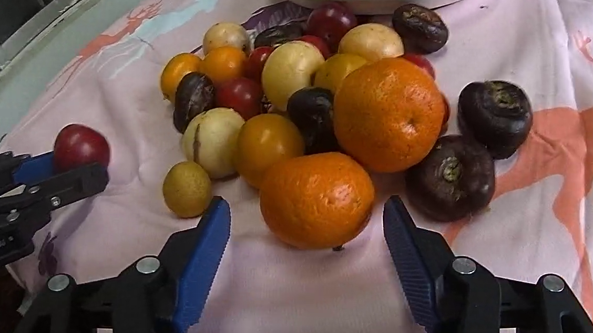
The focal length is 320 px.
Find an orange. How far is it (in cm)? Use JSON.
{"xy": [316, 202], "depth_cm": 11.4}
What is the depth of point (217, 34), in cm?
25.3
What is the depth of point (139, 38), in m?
0.380
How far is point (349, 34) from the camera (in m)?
0.210
